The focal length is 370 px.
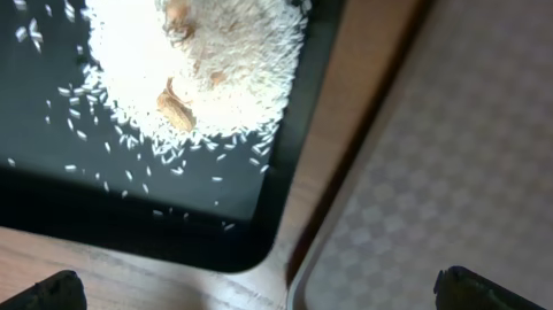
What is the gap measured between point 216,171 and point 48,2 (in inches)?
5.49

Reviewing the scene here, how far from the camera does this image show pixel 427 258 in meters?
0.275

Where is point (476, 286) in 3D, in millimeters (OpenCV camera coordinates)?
(42, 28, 80)

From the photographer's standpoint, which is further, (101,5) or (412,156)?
(412,156)

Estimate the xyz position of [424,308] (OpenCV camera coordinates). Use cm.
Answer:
(11.1, 11.5, 28.5)

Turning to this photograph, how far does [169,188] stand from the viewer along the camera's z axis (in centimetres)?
24.1

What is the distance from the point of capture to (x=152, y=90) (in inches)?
8.77

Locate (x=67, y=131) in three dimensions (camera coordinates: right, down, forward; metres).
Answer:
(-0.130, -0.015, 0.224)

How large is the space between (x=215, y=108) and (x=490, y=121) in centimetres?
18.4

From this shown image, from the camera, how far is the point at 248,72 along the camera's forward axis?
22.5 cm

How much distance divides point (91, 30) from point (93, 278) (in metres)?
0.165

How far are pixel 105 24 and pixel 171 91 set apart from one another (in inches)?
2.13

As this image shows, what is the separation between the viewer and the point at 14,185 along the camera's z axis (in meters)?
0.228

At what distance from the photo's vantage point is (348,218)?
0.261m

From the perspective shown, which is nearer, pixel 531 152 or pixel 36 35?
pixel 36 35

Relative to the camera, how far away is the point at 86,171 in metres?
0.232

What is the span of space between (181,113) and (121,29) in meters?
0.060

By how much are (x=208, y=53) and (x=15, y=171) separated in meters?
0.144

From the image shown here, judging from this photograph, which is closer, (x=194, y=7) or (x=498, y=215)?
(x=194, y=7)

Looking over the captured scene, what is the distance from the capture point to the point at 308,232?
264mm

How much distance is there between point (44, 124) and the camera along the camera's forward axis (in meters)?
0.222
